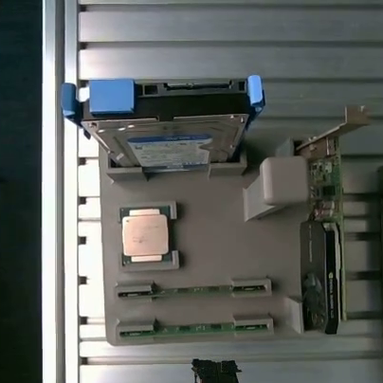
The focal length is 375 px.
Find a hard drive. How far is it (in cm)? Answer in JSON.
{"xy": [171, 143], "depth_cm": 26.8}
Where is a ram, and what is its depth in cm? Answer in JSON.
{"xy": [195, 329], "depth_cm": 34.7}
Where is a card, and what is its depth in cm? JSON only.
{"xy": [323, 275], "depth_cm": 29.6}
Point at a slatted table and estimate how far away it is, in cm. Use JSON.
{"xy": [275, 57], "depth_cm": 38.9}
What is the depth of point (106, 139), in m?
0.250
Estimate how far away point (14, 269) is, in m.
1.212
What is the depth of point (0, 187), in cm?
122.9
